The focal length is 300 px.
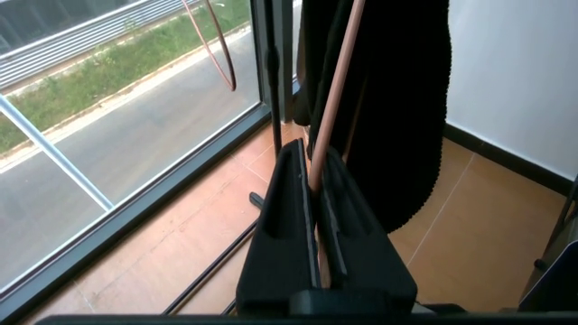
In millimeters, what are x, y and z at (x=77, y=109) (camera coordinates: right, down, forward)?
(-683, -174, 953)

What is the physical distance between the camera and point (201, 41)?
1.142 metres

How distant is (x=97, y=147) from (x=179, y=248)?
0.483 metres

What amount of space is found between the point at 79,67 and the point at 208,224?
27.54 inches

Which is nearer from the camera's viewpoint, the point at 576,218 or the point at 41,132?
the point at 576,218

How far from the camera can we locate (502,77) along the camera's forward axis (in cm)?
112.0

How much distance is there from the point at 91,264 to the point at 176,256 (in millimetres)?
324

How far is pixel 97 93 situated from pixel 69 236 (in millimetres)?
626

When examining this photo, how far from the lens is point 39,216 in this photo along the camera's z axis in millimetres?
1050

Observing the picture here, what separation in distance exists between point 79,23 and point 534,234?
1.734m

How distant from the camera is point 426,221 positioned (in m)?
1.180

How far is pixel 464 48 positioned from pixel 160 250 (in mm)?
1436

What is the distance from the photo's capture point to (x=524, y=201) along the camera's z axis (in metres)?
1.233

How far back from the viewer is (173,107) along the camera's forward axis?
122.0 centimetres

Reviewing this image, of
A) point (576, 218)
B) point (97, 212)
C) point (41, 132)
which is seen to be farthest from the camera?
point (97, 212)

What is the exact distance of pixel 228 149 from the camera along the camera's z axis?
142.9 cm

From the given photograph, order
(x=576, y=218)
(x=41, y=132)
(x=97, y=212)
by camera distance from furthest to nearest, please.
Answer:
(x=97, y=212), (x=41, y=132), (x=576, y=218)

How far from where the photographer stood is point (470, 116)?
1304 millimetres

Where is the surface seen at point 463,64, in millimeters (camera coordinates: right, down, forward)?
(726, -403, 1194)

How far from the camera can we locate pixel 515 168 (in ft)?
4.282

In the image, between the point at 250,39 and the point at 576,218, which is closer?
the point at 576,218

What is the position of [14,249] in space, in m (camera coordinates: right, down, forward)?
(-0.969, 0.311, 1.042)

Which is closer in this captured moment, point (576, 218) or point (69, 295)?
point (576, 218)
